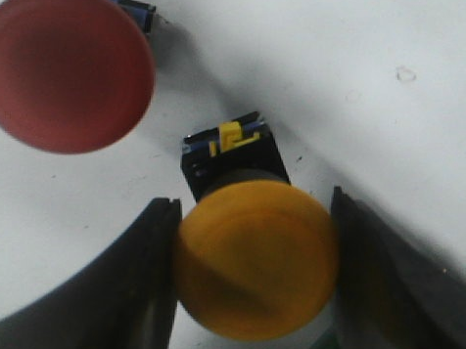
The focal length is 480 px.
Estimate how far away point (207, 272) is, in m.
0.103
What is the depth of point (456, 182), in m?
0.215
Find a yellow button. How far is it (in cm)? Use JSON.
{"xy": [257, 257], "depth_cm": 10.4}
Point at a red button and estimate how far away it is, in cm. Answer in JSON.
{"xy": [64, 64], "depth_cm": 10.6}
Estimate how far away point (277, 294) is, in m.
0.105
